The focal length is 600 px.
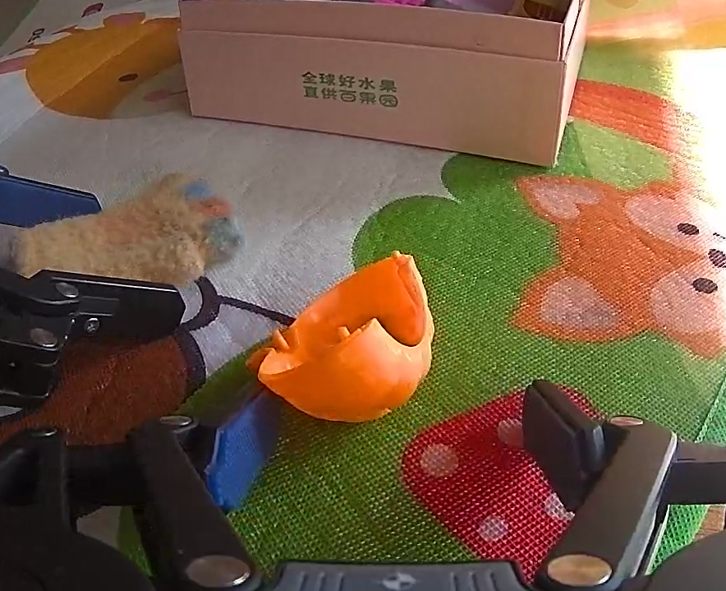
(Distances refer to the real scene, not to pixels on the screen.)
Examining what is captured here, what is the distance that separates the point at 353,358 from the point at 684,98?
11.80 inches

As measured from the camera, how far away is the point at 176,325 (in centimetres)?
18.2

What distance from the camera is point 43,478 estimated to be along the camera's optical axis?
7.6 cm

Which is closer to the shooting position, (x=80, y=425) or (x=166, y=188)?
(x=80, y=425)

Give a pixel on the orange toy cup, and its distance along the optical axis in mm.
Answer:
(350, 341), 126 mm

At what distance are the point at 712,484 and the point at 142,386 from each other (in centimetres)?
15.8

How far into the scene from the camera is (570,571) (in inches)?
2.29

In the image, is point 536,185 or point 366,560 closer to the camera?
point 366,560

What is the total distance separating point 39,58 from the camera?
16.93 inches

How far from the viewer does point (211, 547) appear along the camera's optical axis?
0.209 feet

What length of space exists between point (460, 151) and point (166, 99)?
192mm

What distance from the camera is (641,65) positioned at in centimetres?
35.4

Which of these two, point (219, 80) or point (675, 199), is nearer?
point (675, 199)

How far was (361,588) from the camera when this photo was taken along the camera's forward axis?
0.057m

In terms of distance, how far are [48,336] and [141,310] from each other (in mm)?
38

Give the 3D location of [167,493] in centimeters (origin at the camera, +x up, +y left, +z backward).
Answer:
(-2.6, 2.6, -7.5)

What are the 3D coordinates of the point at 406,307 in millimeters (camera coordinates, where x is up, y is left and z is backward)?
(-3, -9, -130)

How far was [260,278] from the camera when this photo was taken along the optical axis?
0.719 ft
